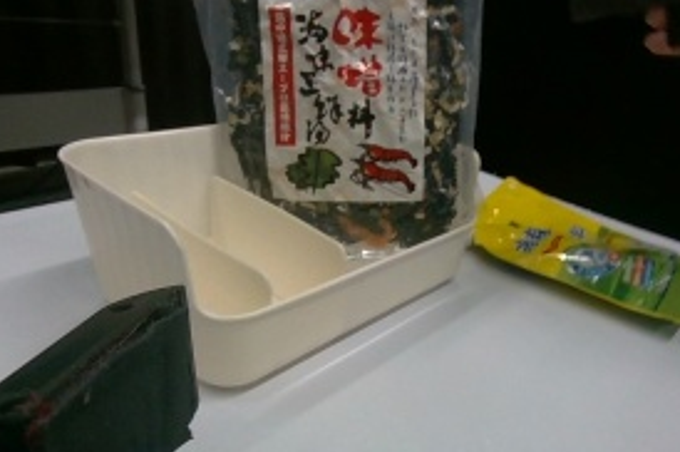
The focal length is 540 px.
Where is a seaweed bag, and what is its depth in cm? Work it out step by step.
Location: (343, 70)
Endpoints: (227, 126), (472, 126)
Size in pixels = 472 - 227 = 245 px
Actual size ≈ 15.5 cm
Depth = focal length · actual size / size in pixels = 540 · 15.5 / 245 = 34.2 cm
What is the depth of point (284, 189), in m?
0.35
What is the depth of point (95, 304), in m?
0.32
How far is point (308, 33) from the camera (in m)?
0.32
